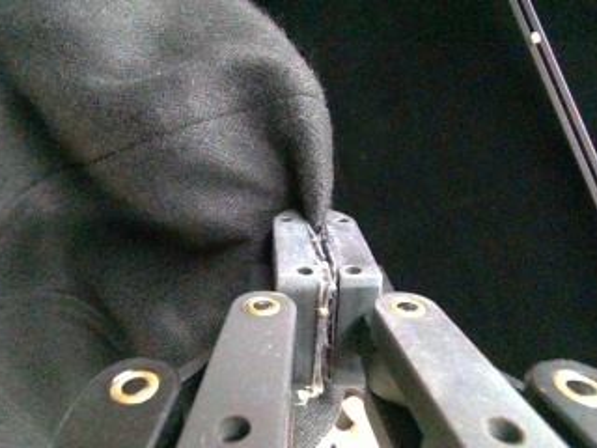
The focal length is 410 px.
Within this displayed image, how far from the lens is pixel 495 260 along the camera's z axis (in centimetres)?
108.9

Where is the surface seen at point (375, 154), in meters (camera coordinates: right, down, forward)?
(0.228, -0.207, 1.218)

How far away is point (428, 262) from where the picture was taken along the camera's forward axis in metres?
1.17

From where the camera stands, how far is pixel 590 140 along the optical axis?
0.95 meters

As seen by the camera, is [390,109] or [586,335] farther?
[390,109]

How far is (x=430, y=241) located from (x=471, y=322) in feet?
0.80

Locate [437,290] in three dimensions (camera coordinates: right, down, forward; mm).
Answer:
(392, 188, 1168)

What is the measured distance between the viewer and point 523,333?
1.07m

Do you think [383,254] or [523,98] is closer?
[523,98]

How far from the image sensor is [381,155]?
47.65 inches

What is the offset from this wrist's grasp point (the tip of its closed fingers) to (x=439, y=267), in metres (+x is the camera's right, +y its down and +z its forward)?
(0.391, 0.116, 1.045)

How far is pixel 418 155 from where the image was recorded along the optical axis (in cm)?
116.2

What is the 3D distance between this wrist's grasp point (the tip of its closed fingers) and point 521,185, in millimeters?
1086

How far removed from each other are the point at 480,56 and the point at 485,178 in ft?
1.03

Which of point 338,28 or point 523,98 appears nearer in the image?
point 523,98

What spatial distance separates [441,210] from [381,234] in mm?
184

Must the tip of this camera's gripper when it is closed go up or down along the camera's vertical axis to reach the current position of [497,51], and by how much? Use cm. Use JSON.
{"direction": "up", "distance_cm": 44.4}

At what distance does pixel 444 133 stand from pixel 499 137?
133 millimetres

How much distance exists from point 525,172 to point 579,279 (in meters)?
0.28

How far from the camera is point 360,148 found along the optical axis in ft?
4.06

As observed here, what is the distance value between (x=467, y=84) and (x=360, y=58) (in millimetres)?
316

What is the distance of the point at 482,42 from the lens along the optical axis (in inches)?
41.83

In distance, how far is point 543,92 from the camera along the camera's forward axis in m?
1.00

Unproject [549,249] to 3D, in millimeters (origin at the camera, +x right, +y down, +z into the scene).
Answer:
(614, 62, 1023)
